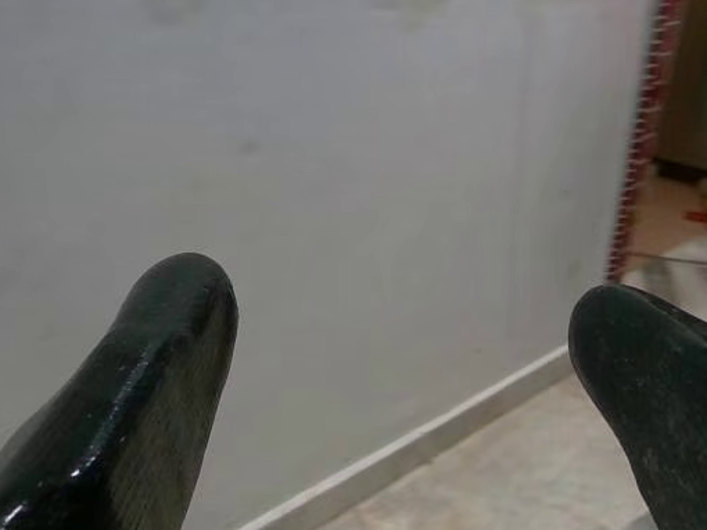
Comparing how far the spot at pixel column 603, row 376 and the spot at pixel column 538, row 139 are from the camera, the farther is the spot at pixel column 538, row 139.
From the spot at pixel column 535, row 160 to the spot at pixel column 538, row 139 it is 35 mm.
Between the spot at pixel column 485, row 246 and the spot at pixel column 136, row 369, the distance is 926 mm.
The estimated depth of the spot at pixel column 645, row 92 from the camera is 1015 mm.
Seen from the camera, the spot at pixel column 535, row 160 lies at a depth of 947 mm.
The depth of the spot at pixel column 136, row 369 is 67 mm.
